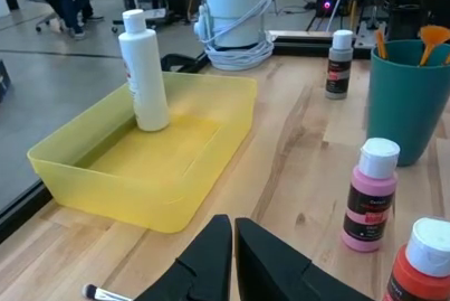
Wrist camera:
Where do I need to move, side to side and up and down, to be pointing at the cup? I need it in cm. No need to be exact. 20 to the right, 1 up
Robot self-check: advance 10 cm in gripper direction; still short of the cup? Yes
